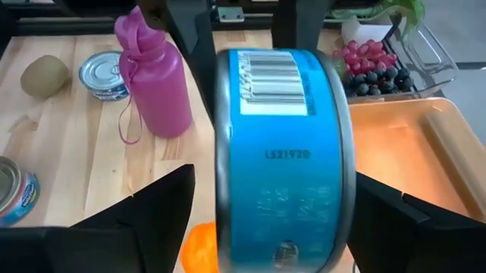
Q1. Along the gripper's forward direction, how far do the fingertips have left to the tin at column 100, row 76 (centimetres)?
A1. Looks like 30.3 centimetres.

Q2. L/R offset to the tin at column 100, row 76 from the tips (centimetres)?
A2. For the tin at column 100, row 76: 23.6 centimetres to the left.

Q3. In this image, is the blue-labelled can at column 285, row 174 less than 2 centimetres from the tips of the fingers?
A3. No

